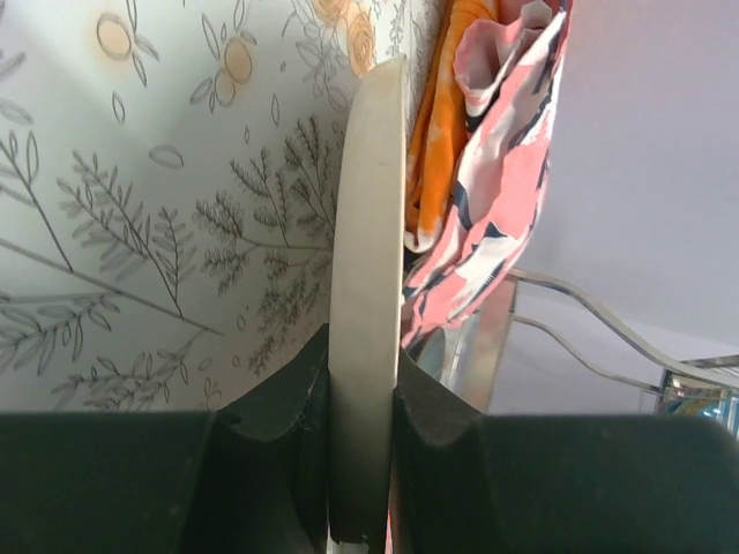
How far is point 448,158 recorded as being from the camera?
0.28m

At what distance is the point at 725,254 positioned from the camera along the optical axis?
26.59 inches

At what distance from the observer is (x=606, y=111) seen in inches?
20.34

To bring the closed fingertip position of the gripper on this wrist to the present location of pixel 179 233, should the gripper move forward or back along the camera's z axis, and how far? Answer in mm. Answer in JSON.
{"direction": "back", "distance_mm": 20}

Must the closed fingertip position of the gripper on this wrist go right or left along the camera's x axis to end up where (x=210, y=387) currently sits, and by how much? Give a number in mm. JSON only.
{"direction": "left", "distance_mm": 52}

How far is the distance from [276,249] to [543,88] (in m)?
0.21

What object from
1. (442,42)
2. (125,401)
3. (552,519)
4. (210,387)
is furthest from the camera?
(442,42)

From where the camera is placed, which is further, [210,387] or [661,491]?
[210,387]

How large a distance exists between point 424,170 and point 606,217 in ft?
1.73

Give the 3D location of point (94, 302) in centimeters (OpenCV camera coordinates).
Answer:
(-6.4, 0.5, 10.8)

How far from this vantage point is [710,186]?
566mm

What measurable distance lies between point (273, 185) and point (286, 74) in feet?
0.13

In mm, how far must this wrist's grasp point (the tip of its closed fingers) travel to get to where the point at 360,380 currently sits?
55

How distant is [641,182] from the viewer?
601 mm

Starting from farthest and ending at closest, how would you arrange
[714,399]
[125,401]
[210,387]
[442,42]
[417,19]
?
[714,399]
[442,42]
[417,19]
[210,387]
[125,401]

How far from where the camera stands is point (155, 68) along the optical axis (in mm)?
109

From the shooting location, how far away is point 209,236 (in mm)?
141

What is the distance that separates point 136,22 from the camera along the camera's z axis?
102 millimetres

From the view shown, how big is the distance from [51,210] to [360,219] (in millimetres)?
65

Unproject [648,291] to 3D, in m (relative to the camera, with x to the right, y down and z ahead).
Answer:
(0.542, 0.019, 0.844)

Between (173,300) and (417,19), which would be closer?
(173,300)

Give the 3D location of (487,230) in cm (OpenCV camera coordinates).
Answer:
(8.9, -3.6, 31.7)

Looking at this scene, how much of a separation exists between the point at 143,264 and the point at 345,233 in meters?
0.06

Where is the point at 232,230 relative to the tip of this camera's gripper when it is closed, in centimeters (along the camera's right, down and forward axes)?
(-4.1, -3.5, 0.1)

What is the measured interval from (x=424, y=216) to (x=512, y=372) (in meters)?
0.73

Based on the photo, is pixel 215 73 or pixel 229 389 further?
pixel 229 389

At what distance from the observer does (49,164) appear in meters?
0.09
